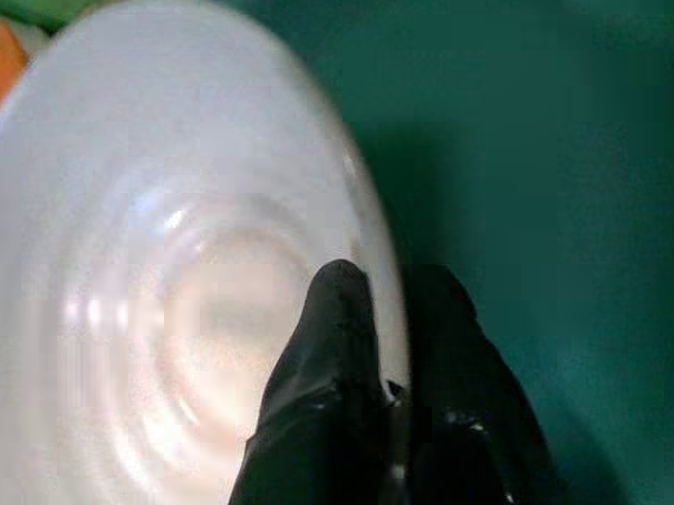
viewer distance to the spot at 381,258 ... 7.2 cm
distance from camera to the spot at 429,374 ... 6.3 cm
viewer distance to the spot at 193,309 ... 14.2 cm
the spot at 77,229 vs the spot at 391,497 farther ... The spot at 77,229
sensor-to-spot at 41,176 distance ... 14.4 cm
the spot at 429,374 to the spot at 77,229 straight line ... 13.6 cm
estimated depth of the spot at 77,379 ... 15.1 cm
